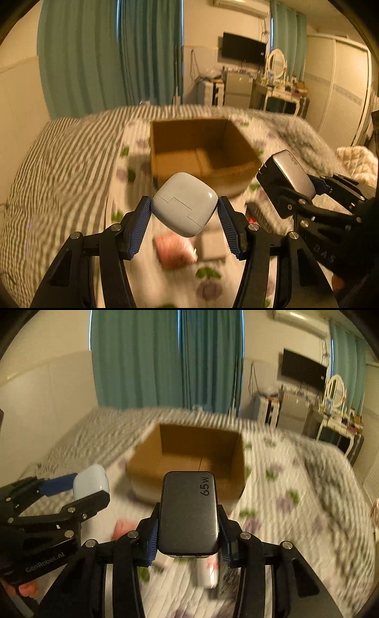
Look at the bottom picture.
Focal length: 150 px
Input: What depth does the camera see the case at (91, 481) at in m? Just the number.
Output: 0.124
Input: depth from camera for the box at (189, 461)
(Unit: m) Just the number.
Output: 0.417
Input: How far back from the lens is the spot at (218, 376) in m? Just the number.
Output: 1.789
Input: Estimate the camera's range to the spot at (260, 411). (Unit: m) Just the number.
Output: 1.499
